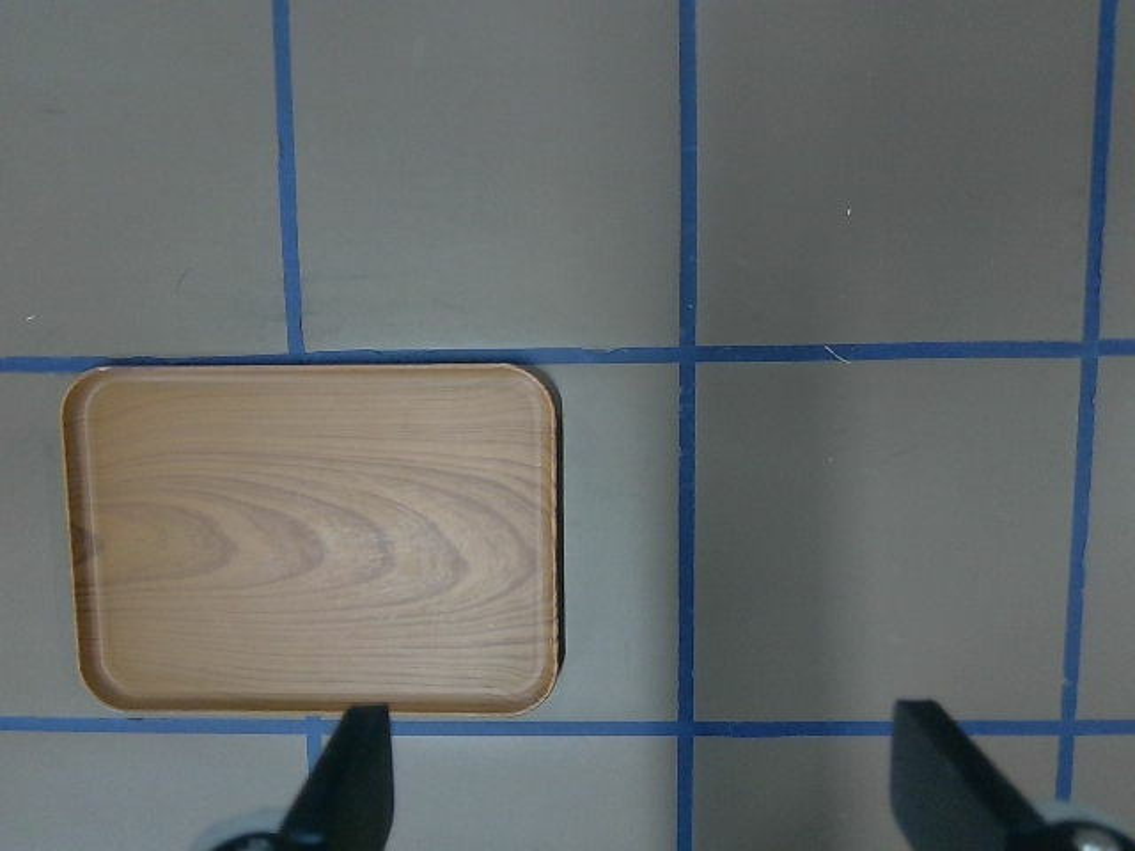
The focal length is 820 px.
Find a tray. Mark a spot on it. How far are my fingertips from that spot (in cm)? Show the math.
Where the fingertips would meet: pixel (636, 723), depth ≈ 16.0 cm
Tray: pixel (305, 539), depth ≈ 52.7 cm
Ahead = object depth - fingertip depth = 52.7 - 16.0 = 36.7 cm
Right of the fingertips ≈ -18.3 cm
Down from the fingertips ≈ 1.4 cm
Distance = √(ahead² + right² + down²) = √(36.7² + (-18.3)² + 1.4²) = 41.0 cm
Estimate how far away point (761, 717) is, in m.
0.53
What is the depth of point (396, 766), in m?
0.54
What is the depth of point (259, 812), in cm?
54.7
